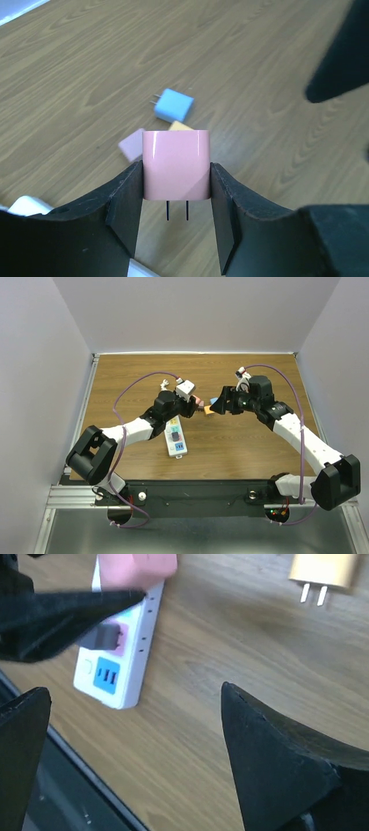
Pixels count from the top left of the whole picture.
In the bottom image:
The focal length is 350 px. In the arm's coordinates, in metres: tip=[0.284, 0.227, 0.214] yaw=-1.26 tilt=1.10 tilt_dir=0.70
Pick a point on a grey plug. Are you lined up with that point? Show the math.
Grey plug: pixel (103, 638)
Where the gripper would land if lowered vertically: (273, 684)
Offset right in the image ≈ -0.149 m
Offset up in the image ≈ 0.048 m
Image right, in the arm's axes = (cos(yaw), sin(yaw)) = (cos(-1.26), sin(-1.26)) = (0.306, -0.952)
Image up, in the arm's axes = (-sin(yaw), cos(yaw)) = (0.952, 0.306)
Move = offset right × image right + offset up × image up = -0.149 × (0.306, -0.952) + 0.048 × (0.952, 0.306) = (0.000, 0.157) m
Goal = tip + move = (0.284, 0.227) + (0.000, 0.157) = (0.284, 0.384) m
Distance to move = √(0.000² + 0.157²) = 0.157 m
Lined up (within 0.02 m)? 0.157 ≥ 0.02, so no
